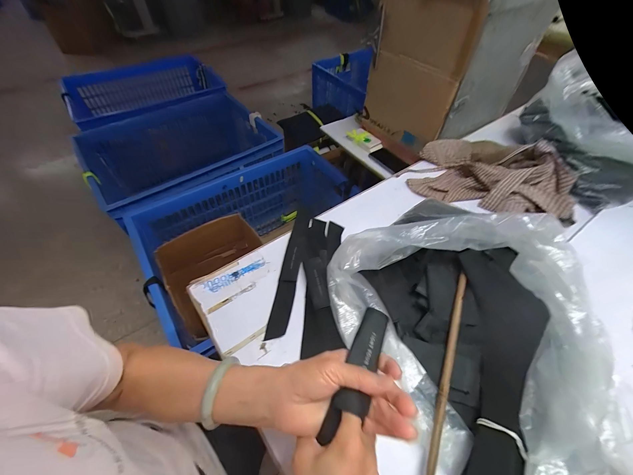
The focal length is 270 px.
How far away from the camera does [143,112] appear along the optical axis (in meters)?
1.303

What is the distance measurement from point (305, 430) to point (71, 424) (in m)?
0.184

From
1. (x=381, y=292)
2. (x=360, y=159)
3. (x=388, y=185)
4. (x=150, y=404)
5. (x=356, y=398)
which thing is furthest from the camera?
(x=360, y=159)

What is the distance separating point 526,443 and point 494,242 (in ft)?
0.850

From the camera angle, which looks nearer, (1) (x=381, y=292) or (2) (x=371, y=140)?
(1) (x=381, y=292)

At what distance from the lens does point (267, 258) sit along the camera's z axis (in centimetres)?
54.5

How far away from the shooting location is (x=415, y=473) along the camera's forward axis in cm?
34.9

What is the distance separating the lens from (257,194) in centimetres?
125.2

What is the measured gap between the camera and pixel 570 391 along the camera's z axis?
308mm

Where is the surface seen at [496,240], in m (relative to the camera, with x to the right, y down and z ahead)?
(0.278, 0.004, 0.413)

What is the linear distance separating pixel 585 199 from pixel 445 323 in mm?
552

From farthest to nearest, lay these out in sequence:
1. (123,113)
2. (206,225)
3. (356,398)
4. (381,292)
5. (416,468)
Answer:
(123,113)
(206,225)
(381,292)
(416,468)
(356,398)

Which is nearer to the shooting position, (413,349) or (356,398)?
(356,398)

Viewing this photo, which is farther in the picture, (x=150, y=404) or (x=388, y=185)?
(x=388, y=185)

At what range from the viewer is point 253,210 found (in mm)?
1323

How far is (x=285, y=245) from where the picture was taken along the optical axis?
569 mm

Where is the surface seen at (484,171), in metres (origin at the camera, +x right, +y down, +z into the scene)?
(0.400, -0.157, 0.636)

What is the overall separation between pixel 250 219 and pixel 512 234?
1141 millimetres

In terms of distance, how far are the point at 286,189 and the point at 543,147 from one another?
0.982 meters

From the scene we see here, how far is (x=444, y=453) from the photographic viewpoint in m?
0.352

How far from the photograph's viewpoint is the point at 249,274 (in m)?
0.525

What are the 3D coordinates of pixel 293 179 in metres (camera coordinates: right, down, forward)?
(-0.111, -0.282, 1.309)

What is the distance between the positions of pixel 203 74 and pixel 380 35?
133.8 centimetres
